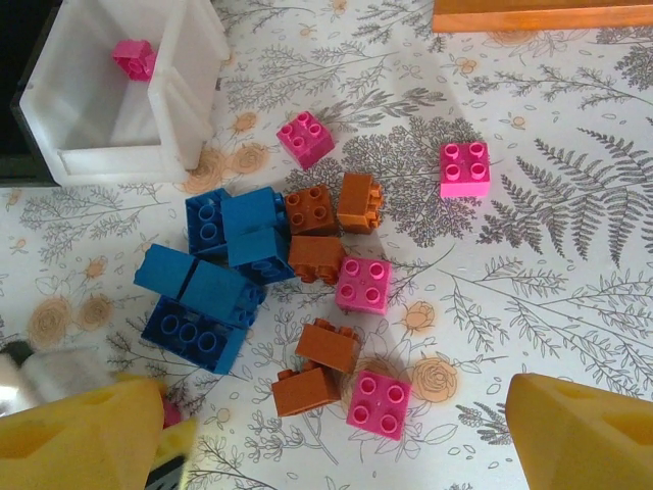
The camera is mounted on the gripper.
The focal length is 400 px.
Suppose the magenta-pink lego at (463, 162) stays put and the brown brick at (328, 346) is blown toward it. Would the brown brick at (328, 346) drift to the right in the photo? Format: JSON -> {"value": "yes"}
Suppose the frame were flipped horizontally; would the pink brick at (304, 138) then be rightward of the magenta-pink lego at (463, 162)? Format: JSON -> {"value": "yes"}
